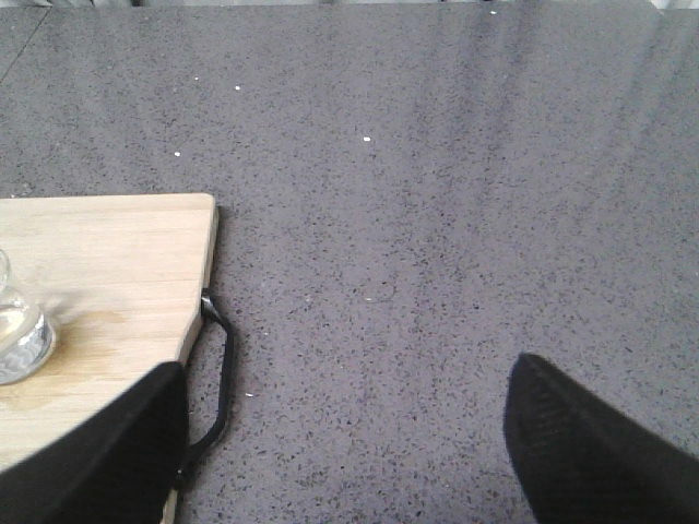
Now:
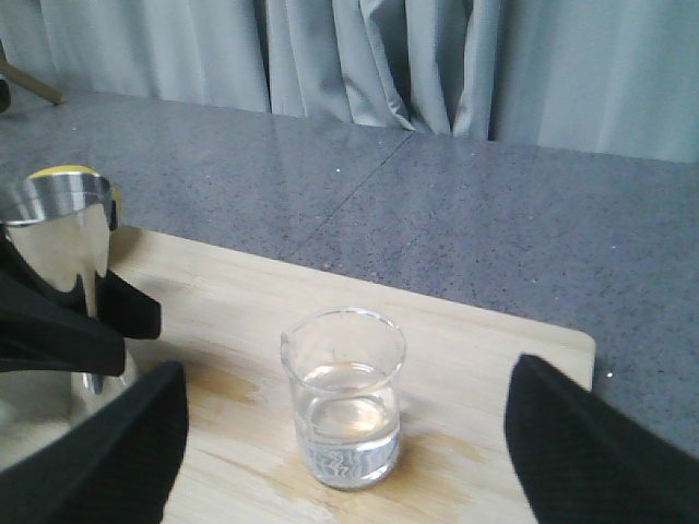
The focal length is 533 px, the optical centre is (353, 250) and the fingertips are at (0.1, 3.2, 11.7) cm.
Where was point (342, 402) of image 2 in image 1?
out of view
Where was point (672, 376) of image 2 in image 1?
[278, 206]
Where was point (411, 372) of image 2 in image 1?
[63, 271]
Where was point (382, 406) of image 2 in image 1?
[24, 308]
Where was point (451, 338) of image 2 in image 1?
[97, 231]
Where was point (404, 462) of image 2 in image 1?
[62, 344]
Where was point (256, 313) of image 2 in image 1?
out of view
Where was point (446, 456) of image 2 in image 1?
[96, 327]
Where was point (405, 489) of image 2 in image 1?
[64, 363]
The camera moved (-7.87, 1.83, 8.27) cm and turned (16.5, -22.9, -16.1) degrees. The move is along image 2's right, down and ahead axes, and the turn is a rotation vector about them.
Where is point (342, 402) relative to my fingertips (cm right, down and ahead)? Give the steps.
Same point in image 1: out of view, so can't triangulate
Estimated depth ≈ 20.3 cm
Right of the camera = (x − centre x) × depth ÷ focal length = (342 − 353) × 20.3 ÷ 533 = -0.4 cm
Down from the camera = (y − centre y) × depth ÷ focal length = (402 − 250) × 20.3 ÷ 533 = 5.8 cm
From the fingertips = (right, down, depth) − fingertips = (-0.4, 5.8, 20.3) − (0.1, 3.2, 11.7) = (-0.5, 2.6, 8.6) cm
Between the fingers? no
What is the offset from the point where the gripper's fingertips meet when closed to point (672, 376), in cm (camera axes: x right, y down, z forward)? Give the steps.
Same point in image 1: (278, 206)
Lens distortion: small
With the camera's turn undone = (278, 206) rotated by (-16.5, 22.9, 16.1) degrees = (487, 373)
Shift in x = 487 − 672 = -185 px
Pixels from centre = 487 − 353 = 134 px
Depth = (focal length × move right − pixels from centre × move ahead) ÷ shift = (533 × (-7.87) − 134 × 8.27) ÷ (-185) = (-4194.71 − 1108.18) ÷ (-185) = -5302.89 ÷ (-185) = 28.7 cm
Right of the camera ≈ 17.0 cm
Down from the camera ≈ 6.7 cm
From the fingertips = (right, down, depth) − fingertips = (17.0, 6.7, 28.7) − (0.1, 3.2, 11.7) = (16.9, 3.5, 17.0) cm
Between the fingers? no
